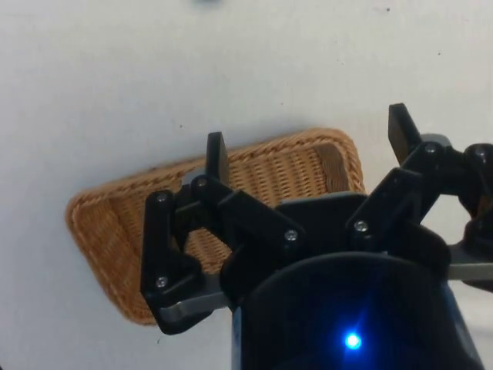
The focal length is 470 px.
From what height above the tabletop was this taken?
47.1 centimetres
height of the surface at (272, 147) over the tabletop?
6.0 centimetres
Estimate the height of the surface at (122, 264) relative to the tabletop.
3.7 centimetres
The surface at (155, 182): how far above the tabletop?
6.3 centimetres
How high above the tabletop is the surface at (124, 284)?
4.5 centimetres
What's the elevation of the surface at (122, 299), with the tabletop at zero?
5.9 centimetres
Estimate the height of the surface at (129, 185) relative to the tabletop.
6.4 centimetres
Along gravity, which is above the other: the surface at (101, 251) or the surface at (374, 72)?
the surface at (101, 251)
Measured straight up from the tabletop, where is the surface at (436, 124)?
0.0 centimetres
